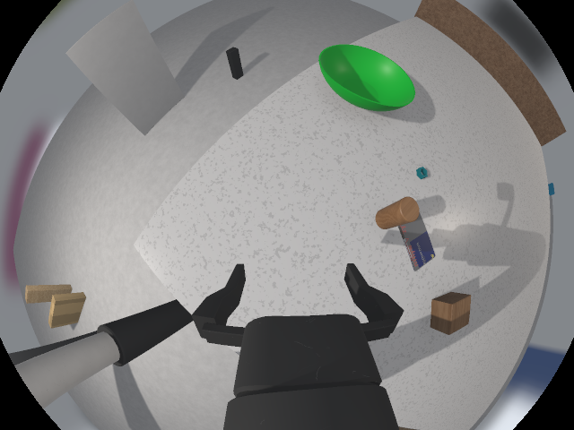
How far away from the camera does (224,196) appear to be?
273 millimetres

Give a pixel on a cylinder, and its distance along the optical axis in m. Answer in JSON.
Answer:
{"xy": [397, 213], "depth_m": 0.206}

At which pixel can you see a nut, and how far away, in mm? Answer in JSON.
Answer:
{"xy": [422, 171], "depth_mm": 283}

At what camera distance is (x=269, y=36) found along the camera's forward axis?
5.206 ft

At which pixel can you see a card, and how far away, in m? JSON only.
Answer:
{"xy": [417, 243], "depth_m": 0.261}

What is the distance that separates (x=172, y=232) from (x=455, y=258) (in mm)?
486

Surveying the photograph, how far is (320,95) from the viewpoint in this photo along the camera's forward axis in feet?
1.03

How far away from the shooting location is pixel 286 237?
0.26 metres

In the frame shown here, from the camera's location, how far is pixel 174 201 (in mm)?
271

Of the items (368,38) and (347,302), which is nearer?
(347,302)

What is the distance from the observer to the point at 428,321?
0.769 ft

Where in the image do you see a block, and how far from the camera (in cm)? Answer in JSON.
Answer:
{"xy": [450, 312], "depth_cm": 19.1}

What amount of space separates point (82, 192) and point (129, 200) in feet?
2.84

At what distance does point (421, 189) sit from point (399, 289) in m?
0.17

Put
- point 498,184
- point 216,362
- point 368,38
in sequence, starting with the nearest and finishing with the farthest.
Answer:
point 498,184, point 368,38, point 216,362

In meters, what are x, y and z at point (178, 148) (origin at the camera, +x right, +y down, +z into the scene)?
(-0.830, -0.509, 1.259)

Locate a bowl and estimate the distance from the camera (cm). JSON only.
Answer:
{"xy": [366, 78], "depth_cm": 32.3}

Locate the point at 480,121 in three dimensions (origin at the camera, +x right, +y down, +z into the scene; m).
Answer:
(0.600, -0.291, 0.334)

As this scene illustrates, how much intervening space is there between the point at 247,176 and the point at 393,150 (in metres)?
0.25

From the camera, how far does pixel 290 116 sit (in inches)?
11.91

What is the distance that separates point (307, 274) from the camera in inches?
9.94
